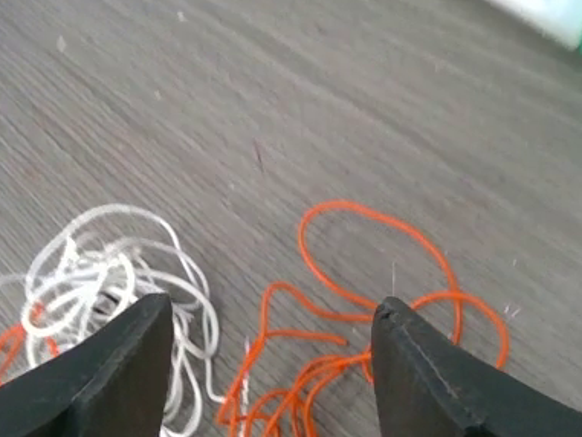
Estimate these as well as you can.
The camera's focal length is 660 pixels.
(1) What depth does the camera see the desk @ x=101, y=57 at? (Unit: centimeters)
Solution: 33.4
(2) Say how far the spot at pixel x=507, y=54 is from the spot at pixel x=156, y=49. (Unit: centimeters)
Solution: 16.4
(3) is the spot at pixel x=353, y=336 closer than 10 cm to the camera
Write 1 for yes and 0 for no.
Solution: 0
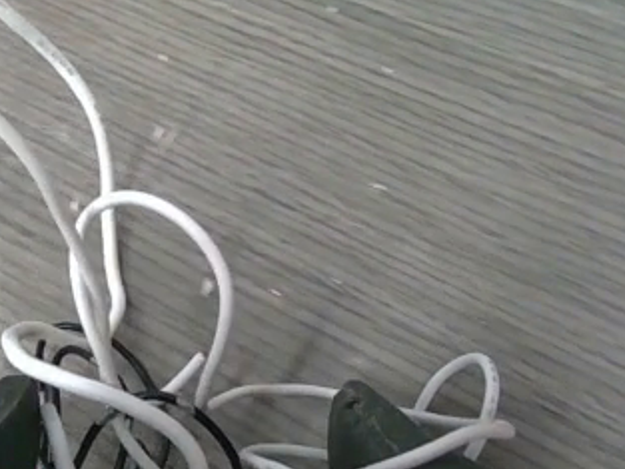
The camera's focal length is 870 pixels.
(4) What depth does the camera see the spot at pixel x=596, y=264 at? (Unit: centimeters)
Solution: 15.3
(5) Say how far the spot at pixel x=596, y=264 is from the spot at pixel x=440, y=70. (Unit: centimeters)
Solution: 4.6
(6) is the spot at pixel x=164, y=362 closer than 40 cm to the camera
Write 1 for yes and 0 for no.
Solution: 1
